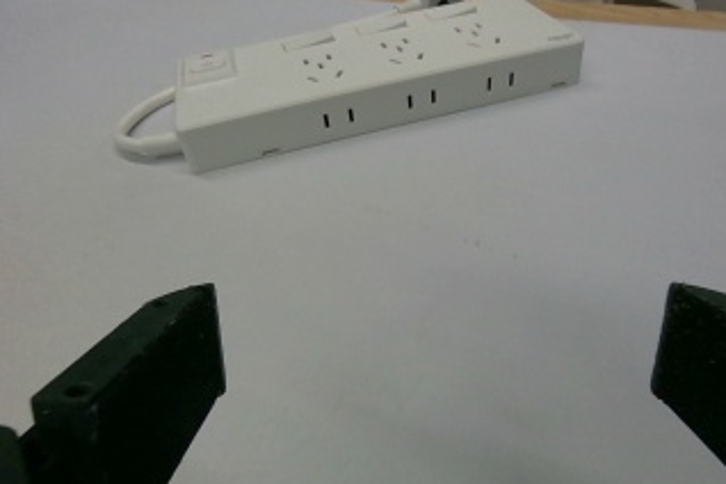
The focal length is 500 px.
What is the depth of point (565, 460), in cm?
13.3
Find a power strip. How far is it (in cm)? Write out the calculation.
Location: (418, 62)
Opposite edges: (119, 130), (566, 25)
Apparent size = sqrt((566 - 119)**2 + (130 - 25)**2) = 459 px
Actual size ~ 25.3 cm
Distance = focal length * actual size / apparent size = 500 * 25.3 / 459 = 27.6 cm
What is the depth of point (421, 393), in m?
0.150
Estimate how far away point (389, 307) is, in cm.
17.5
